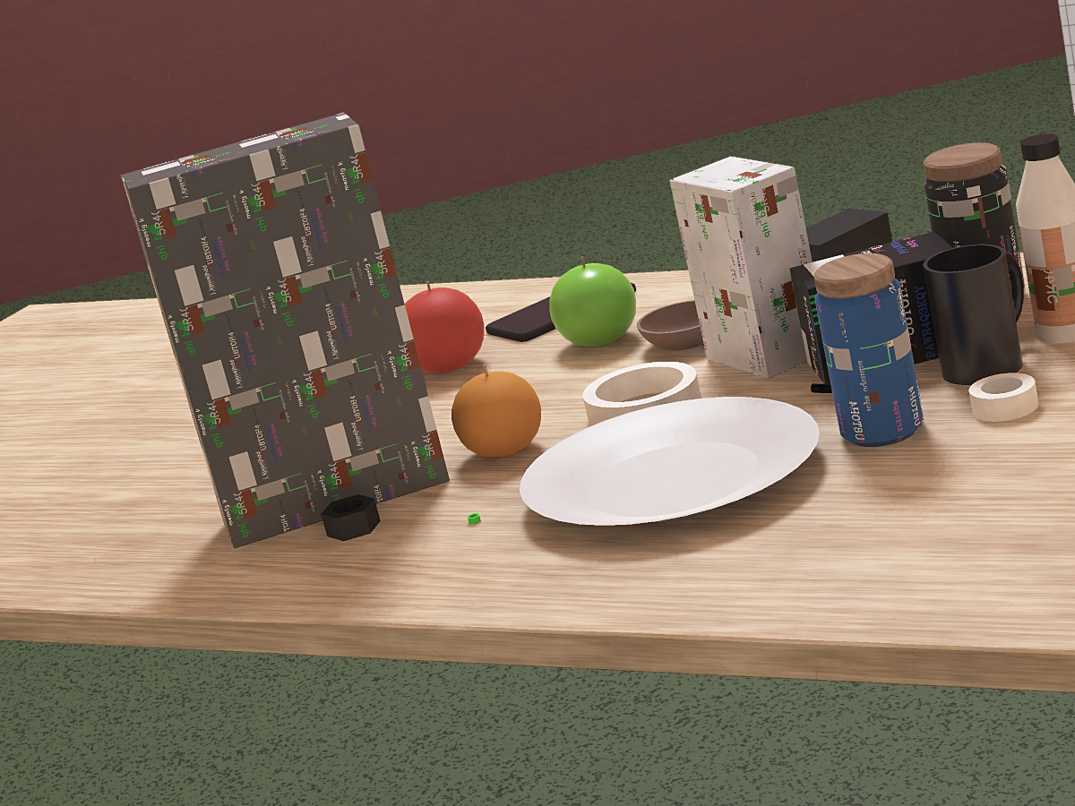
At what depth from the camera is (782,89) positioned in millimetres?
5174

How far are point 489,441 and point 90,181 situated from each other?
3472 millimetres

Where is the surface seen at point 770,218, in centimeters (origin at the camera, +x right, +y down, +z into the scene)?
(19.5, -15.4, 188.3)

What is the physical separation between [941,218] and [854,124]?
3160 mm

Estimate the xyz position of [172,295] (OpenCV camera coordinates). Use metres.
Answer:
(-0.284, -0.084, 1.753)

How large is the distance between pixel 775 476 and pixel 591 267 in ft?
1.501

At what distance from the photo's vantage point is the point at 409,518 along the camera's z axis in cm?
180.2

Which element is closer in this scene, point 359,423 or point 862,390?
point 862,390

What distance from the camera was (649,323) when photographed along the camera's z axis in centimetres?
206.2

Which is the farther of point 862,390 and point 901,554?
point 862,390

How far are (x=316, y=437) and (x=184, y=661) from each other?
139.9cm

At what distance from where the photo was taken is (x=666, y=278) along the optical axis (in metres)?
2.238

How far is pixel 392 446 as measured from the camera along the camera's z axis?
183.6 cm

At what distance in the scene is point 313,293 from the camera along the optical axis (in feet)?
5.849

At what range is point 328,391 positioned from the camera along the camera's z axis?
5.934 ft

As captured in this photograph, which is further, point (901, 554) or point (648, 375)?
point (648, 375)

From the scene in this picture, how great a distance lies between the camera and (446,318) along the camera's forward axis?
207.7 centimetres
